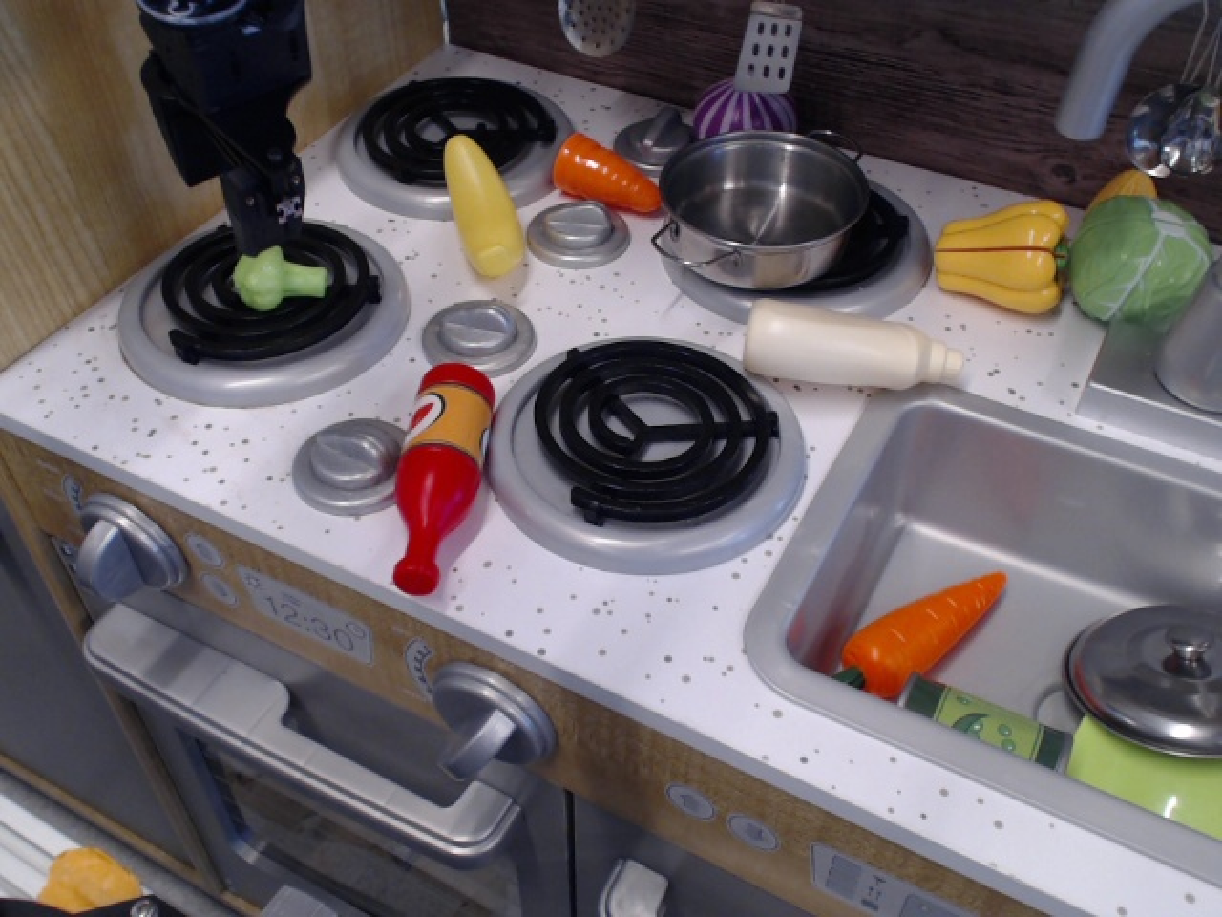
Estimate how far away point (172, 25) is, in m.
0.399
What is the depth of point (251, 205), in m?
0.447
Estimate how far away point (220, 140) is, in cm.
45.6
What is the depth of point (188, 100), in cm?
43.8
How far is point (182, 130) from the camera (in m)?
0.484
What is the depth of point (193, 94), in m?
0.432
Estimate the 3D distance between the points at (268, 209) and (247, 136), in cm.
3.0
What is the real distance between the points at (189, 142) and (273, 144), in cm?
8.1
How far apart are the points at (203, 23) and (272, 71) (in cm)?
4.2
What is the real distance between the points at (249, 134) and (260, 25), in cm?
3.9
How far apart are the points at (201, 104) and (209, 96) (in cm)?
0.5
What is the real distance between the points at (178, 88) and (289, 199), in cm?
5.8
